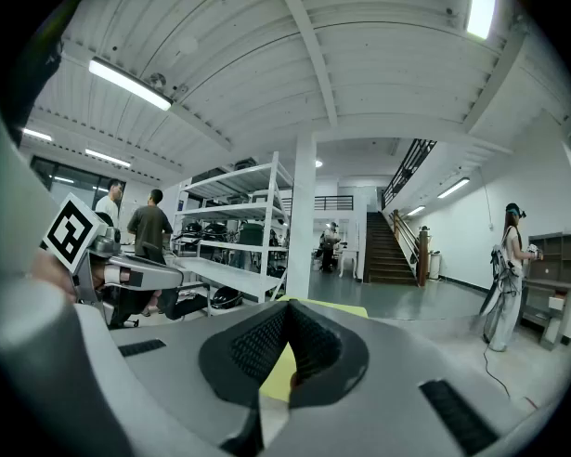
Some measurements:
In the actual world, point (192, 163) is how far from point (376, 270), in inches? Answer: 210.3 inches.
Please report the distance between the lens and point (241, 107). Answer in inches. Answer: 62.0 inches.
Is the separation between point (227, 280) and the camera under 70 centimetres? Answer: No.
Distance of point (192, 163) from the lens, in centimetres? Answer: 301.3 centimetres.
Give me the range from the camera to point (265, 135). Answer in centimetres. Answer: 212.8 centimetres.
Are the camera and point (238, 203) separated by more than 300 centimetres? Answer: No.
